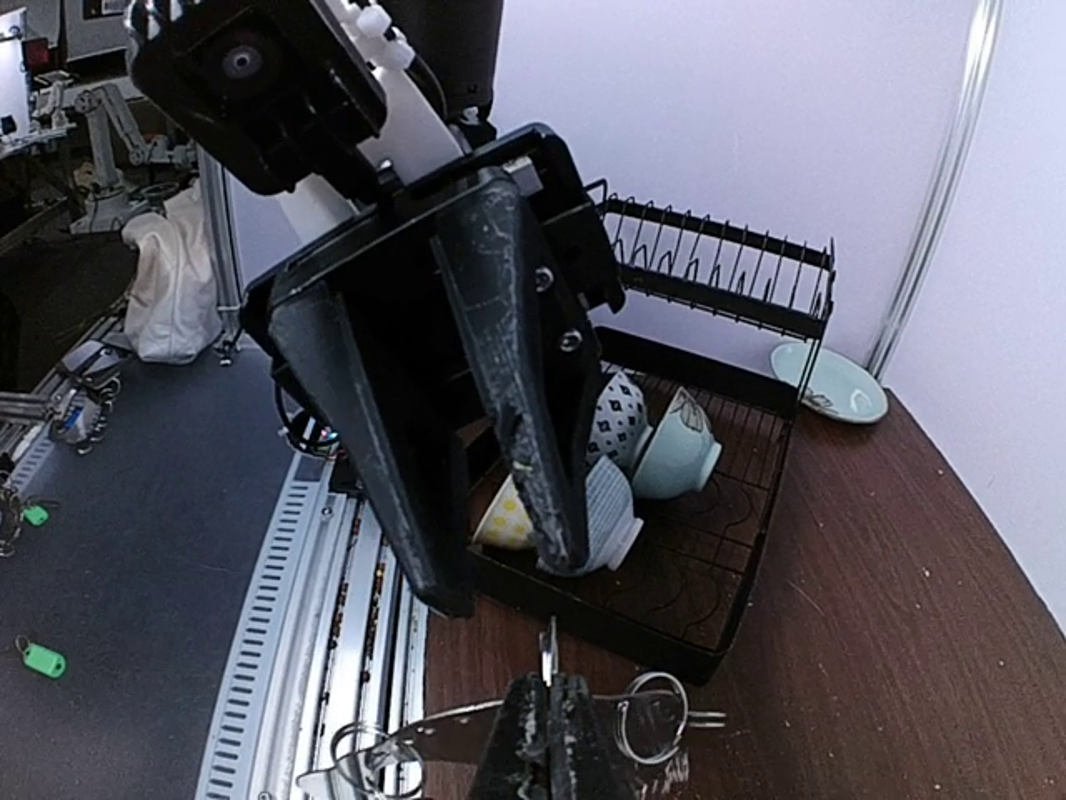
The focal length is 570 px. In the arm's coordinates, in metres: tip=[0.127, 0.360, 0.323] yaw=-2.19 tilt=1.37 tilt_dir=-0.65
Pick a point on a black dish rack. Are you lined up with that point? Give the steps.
Black dish rack: at (668, 612)
Spot straight below the gripper: below the picture
Error right in the picture ≈ 0.139 m
Error up in the picture ≈ 0.213 m
Picture right, in the arm's axes = (cos(yaw), sin(yaw)) = (cos(-2.19), sin(-2.19)) = (-0.580, -0.814)
Picture up, in the arm's axes = (-sin(yaw), cos(yaw)) = (0.814, -0.580)
Move = error right * picture right + error up * picture up = 0.139 * (-0.580, -0.814) + 0.213 * (0.814, -0.580) = (0.093, -0.237) m
Goal = tip + move = (0.127, 0.360) + (0.093, -0.237) = (0.220, 0.123) m
Length of the move = sqrt(0.093^2 + (-0.237)^2) = 0.255 m
Lined up (within 0.02 m)? 0.255 >= 0.02, so no
